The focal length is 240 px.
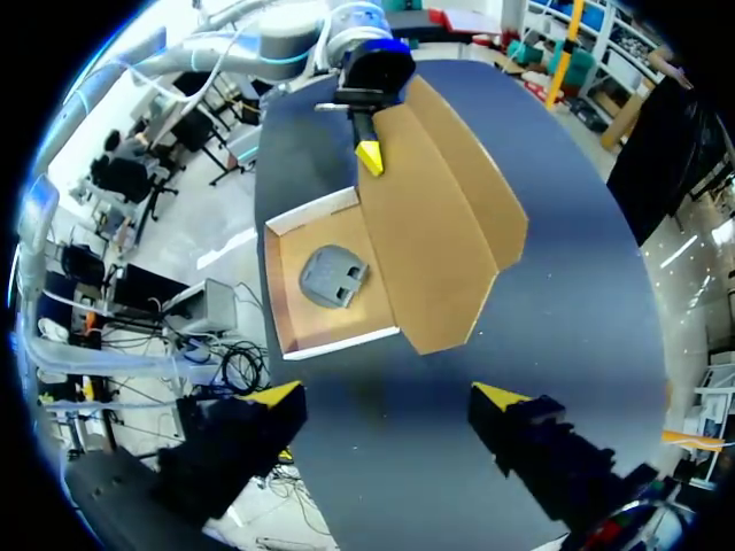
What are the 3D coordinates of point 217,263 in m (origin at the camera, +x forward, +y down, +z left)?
(1.284, -0.203, 1.083)

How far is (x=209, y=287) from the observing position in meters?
0.902

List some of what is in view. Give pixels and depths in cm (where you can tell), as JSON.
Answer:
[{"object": "lid", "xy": [442, 230]}, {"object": "stand", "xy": [334, 276], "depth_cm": 30.2}]

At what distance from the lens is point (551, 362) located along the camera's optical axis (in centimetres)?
26.1

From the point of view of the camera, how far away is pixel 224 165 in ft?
5.008

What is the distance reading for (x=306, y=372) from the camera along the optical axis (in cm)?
30.0

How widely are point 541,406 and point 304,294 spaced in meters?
0.307

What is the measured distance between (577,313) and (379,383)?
11.82 inches

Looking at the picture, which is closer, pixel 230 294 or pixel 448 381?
pixel 448 381

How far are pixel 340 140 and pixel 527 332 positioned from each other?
454 millimetres

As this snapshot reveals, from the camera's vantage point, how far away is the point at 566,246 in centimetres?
29.2

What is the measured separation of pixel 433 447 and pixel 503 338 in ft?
0.546

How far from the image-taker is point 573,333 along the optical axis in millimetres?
264

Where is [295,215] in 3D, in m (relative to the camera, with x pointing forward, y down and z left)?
(0.322, -0.116, 0.130)

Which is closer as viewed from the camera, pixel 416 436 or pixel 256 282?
pixel 416 436

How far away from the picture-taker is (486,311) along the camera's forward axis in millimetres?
289

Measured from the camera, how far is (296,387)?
0.315 ft

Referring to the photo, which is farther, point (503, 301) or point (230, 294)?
point (230, 294)
